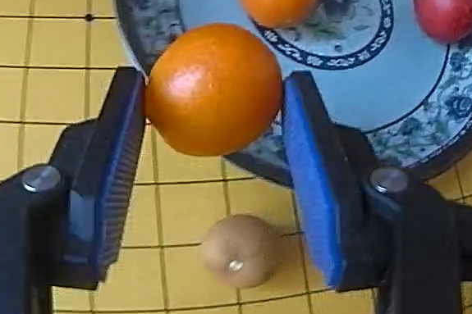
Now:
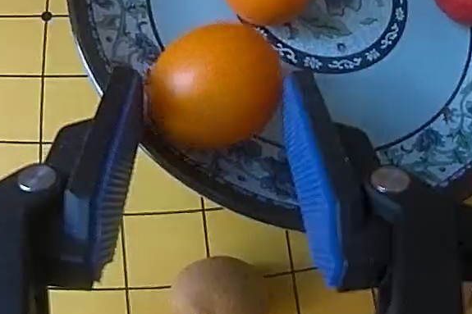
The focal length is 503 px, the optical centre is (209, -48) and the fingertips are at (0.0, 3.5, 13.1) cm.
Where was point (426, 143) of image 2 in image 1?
[409, 128]
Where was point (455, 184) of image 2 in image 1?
[433, 162]
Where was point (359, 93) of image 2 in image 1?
[353, 87]
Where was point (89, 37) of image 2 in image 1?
[132, 34]
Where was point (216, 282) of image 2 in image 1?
[241, 231]
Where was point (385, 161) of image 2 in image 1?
[378, 149]
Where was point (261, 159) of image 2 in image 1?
[273, 136]
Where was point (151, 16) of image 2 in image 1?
[181, 19]
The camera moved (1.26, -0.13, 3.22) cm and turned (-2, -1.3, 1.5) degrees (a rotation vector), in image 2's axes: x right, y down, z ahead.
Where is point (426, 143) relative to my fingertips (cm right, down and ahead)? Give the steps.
Match in image 1: (409, 128)
Lens distortion: large, but it has little effect on this depth
With the camera's turn undone = (409, 128) rotated by (2, 1.3, -1.5) degrees = (424, 105)
Parallax in y = 105 − 143 = -38 px
Pixels from centre = 105 − (-48) = 153 px
Depth = (focal length × move down − pixels from centre × move ahead) ÷ parallax = (503 × (-0.13) − 153 × 3.22) ÷ (-38) = (-65.39 − 492.66) ÷ (-38) = -558.05 ÷ (-38) = 14.7 cm
Right of the camera ≈ 7.2 cm
Down from the camera ≈ 6.3 cm
Offset = (right, down, depth) − fingertips = (7.2, 6.3, 14.7) − (0.0, 3.5, 13.1) = (7.2, 2.8, 1.6) cm
Between the fingers? no
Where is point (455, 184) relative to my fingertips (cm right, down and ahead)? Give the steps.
Match in image 1: (433, 162)
Lens distortion: too large to triangulate
Depth by eye ≈ 12.3 cm
Right of the camera ≈ 7.2 cm
Down from the camera ≈ 6.8 cm
Offset = (right, down, depth) − fingertips = (7.2, 6.8, 12.3) − (0.0, 3.5, 13.1) = (7.2, 3.3, -0.8) cm
Between the fingers? no
